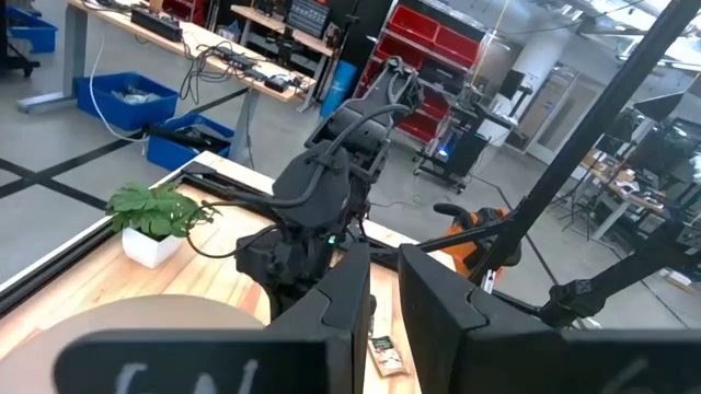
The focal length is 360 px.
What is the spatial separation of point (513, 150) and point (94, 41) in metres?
4.862

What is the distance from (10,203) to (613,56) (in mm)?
5911

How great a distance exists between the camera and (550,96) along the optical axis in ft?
15.273

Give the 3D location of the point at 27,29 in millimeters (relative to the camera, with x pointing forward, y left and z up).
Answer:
(2603, 2406, 1267)

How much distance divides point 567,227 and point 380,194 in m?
2.996

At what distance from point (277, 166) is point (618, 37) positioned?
4.500 m

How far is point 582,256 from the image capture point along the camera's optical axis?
397.9cm

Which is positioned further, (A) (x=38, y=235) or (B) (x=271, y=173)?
(B) (x=271, y=173)

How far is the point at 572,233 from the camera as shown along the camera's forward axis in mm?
4542

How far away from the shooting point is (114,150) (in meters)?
2.236

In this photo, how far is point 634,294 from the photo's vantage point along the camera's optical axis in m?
3.705

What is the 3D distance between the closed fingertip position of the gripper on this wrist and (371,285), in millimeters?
686

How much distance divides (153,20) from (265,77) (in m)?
0.659

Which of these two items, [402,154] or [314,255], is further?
[402,154]

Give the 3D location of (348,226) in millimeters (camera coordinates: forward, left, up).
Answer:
(866, 11, -63)

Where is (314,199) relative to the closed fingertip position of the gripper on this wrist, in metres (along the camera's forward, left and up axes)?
(0.200, 0.044, 0.020)

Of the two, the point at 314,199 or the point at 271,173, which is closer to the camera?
the point at 314,199

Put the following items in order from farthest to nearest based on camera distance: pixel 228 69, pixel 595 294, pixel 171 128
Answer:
pixel 171 128, pixel 228 69, pixel 595 294

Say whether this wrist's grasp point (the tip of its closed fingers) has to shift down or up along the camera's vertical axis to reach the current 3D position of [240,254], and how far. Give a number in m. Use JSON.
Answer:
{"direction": "down", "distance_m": 0.032}

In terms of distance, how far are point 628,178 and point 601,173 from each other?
0.980 ft

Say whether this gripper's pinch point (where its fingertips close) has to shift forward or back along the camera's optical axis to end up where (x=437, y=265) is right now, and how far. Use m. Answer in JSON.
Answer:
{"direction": "back", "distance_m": 0.022}

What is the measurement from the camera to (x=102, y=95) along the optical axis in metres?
2.378

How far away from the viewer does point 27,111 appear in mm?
2178

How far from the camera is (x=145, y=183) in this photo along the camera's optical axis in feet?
6.884

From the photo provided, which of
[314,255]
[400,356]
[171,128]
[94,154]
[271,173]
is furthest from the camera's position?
[271,173]

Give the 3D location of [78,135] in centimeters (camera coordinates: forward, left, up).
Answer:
(221.0, 173.3, 41.1)

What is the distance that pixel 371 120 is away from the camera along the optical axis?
1.309 ft
